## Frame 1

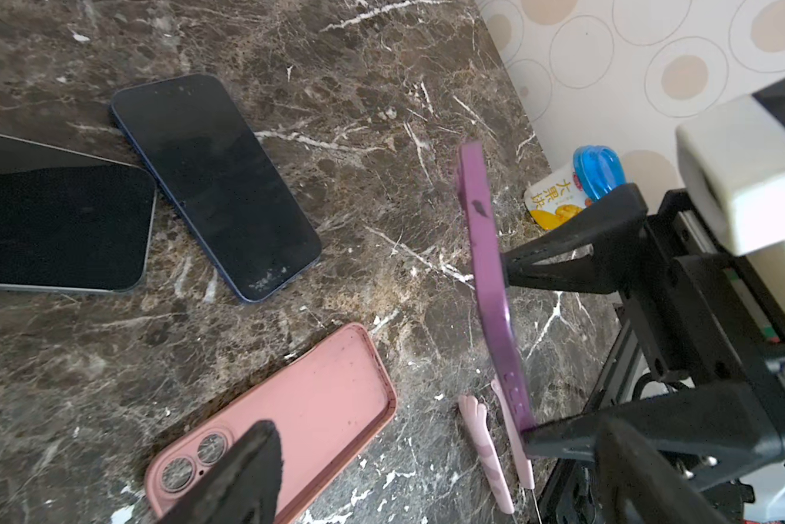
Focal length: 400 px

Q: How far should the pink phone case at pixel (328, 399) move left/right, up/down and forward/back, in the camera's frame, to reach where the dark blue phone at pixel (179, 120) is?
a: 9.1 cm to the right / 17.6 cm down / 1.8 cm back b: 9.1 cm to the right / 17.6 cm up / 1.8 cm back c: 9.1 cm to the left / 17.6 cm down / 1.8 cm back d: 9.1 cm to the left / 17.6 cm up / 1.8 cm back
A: d
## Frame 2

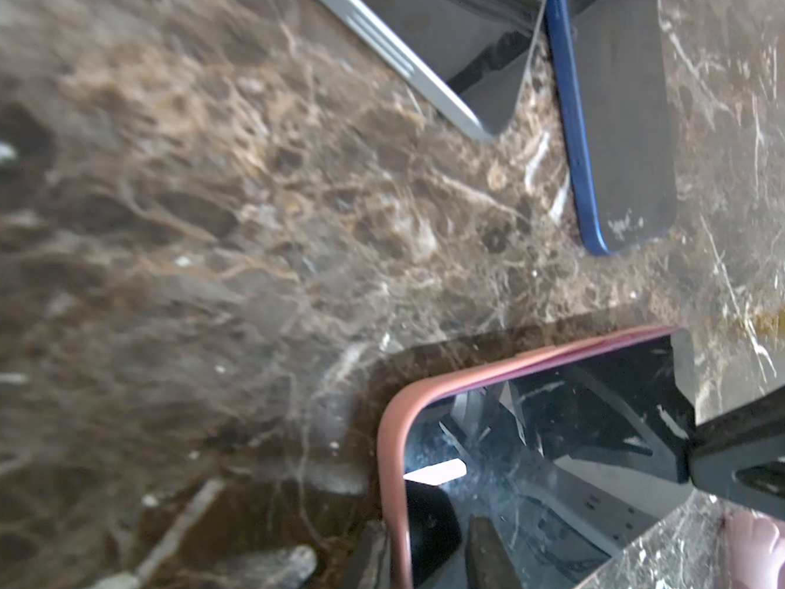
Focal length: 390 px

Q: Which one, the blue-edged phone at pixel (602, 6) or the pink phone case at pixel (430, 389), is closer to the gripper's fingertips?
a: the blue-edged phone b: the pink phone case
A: b
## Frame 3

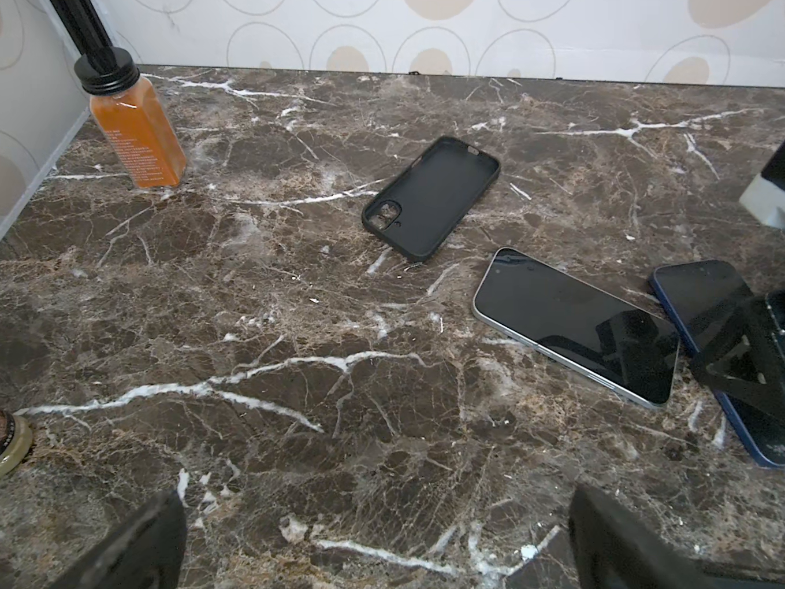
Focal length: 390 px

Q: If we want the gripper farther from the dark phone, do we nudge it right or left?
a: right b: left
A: b
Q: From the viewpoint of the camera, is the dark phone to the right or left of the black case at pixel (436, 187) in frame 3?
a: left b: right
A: b
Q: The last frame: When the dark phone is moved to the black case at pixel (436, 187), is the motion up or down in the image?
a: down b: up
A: b
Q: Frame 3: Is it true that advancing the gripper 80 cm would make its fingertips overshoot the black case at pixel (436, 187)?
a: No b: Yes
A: b
